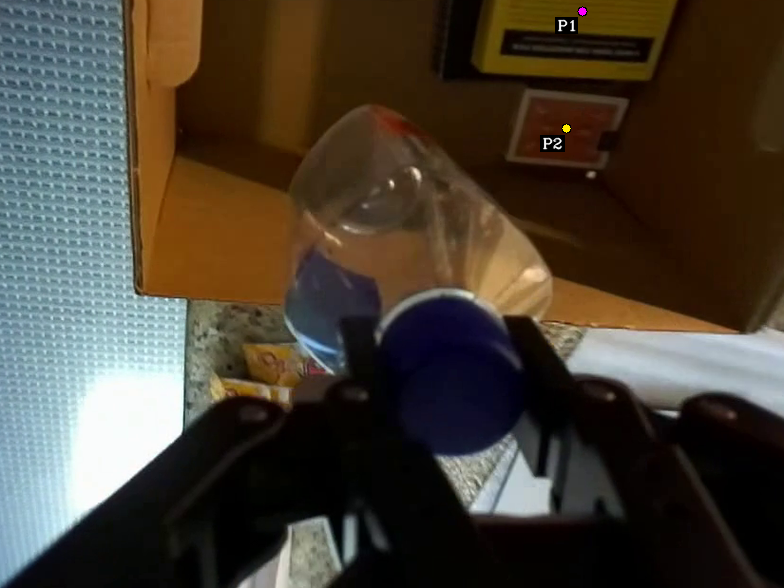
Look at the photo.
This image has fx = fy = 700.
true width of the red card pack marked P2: 3 inches.
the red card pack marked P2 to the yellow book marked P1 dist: 4 inches.
